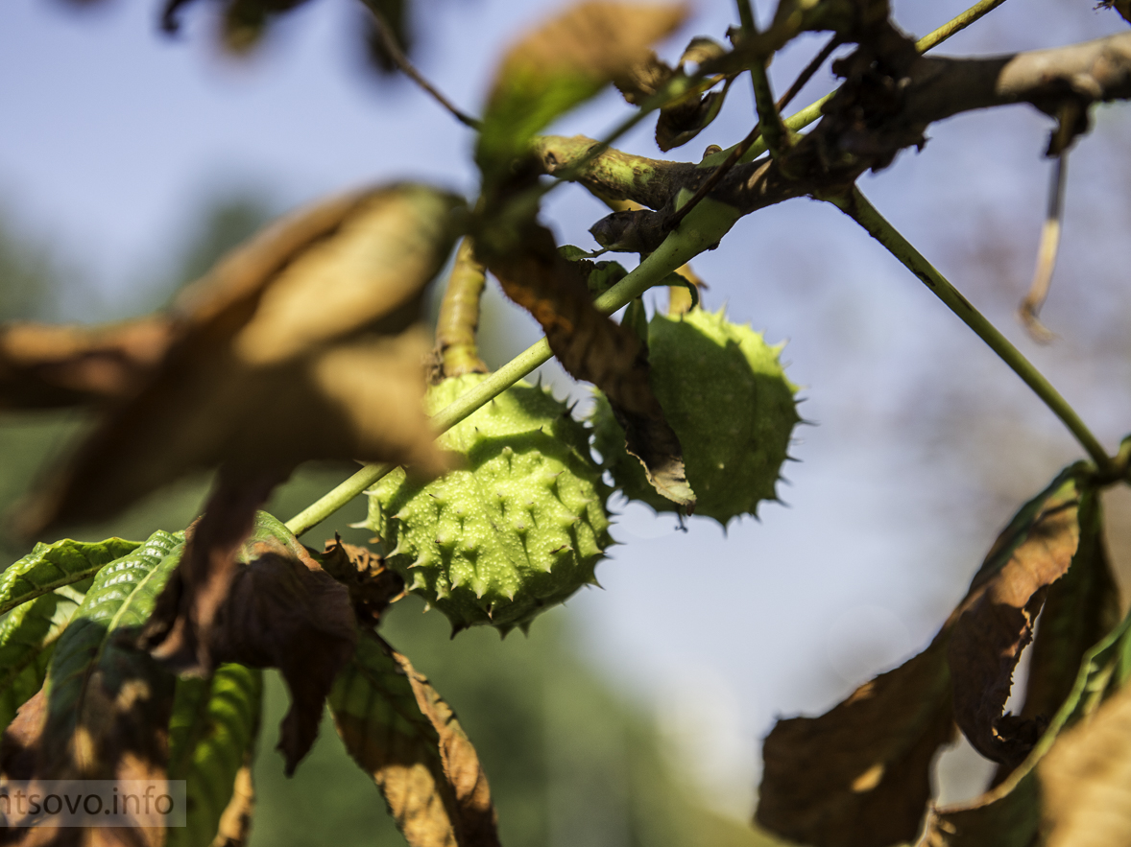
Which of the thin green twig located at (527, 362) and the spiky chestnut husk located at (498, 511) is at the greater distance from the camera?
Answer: The spiky chestnut husk.
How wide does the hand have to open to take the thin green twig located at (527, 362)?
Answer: ~0.3cm.
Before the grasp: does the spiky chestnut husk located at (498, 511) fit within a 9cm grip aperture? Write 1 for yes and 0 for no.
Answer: 1
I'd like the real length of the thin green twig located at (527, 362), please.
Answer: ~9.7cm.
